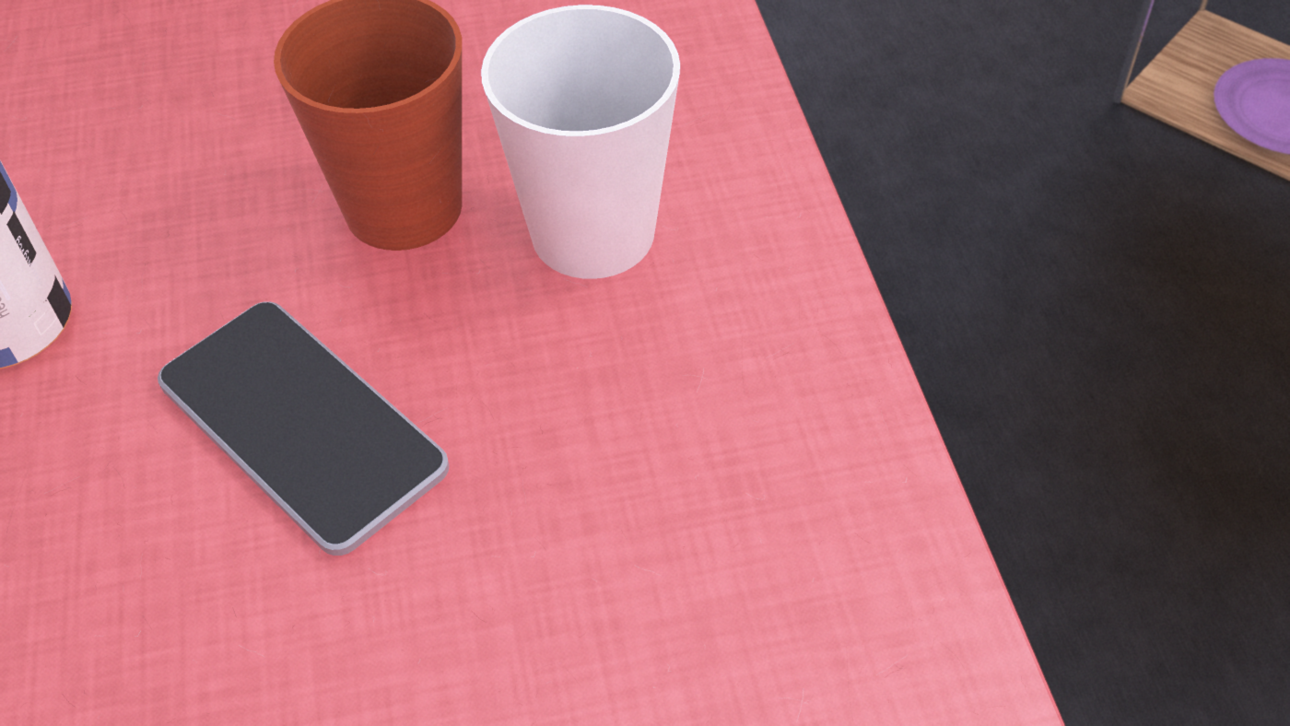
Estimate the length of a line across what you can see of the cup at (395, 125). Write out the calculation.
Actual size ~ 7.5 cm
Edges: (300, 125), (461, 125)
Apparent size = 461 - 300 = 161 px
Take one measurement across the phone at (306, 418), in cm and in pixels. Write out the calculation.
Actual size ~ 7.0 cm
Edges: (250, 476), (354, 371)
Apparent size = sqrt((354 - 250)**2 + (476 - 371)**2) = 148 px
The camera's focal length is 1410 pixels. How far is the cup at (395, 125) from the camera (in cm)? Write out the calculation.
Distance from the camera = focal length * actual size / apparent size = 1410 * 7.5 / 161 = 65.7 cm
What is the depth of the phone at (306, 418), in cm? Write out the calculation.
Distance from the camera = focal length * actual size / apparent size = 1410 * 7.0 / 148 = 66.7 cm
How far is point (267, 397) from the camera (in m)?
0.656
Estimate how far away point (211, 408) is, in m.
0.653
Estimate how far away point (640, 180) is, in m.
0.656
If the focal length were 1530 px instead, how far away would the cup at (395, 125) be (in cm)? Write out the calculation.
Distance from the camera = focal length * actual size / apparent size = 1530 * 7.5 / 161 = 71.3 cm
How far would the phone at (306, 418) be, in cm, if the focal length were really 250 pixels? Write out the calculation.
Distance from the camera = focal length * actual size / apparent size = 250 * 7.0 / 148 = 11.8 cm
